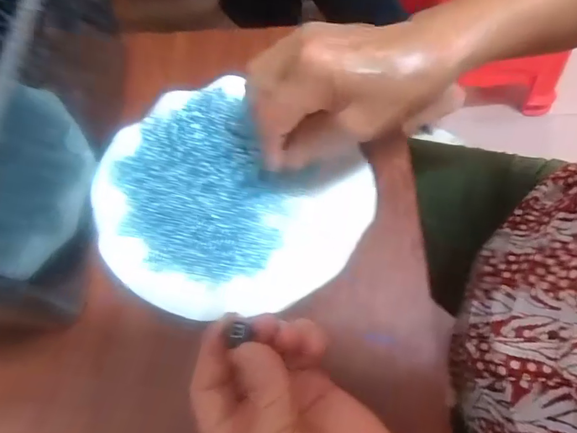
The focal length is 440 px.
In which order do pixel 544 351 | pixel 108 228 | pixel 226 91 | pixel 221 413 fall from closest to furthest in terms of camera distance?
pixel 221 413, pixel 544 351, pixel 108 228, pixel 226 91

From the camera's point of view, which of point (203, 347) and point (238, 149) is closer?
point (203, 347)

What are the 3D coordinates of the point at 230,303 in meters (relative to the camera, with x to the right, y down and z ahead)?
(-0.036, 0.054, 0.270)

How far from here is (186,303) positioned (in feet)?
0.879

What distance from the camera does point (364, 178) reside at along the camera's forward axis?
298mm

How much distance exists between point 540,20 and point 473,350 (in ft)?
0.696

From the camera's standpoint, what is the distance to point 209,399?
216 millimetres

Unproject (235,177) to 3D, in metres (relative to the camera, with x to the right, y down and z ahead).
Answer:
(-0.037, -0.027, 0.305)

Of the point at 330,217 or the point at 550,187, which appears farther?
the point at 550,187

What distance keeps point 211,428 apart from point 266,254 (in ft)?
0.377

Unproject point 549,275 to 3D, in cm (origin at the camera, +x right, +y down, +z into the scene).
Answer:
(16.4, 3.7, 27.6)

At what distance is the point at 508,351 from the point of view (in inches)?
10.51

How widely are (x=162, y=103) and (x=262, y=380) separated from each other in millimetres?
232

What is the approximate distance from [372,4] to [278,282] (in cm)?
79.1

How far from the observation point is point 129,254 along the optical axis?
0.938ft

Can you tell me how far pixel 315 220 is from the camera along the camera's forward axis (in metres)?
0.301

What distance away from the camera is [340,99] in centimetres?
22.9

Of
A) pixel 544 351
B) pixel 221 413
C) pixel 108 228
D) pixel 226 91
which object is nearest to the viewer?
pixel 221 413

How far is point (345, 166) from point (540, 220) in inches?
6.06

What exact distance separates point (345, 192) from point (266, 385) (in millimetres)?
147

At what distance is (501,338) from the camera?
0.272 meters

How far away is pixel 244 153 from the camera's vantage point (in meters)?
0.309

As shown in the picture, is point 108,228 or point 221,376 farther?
point 108,228
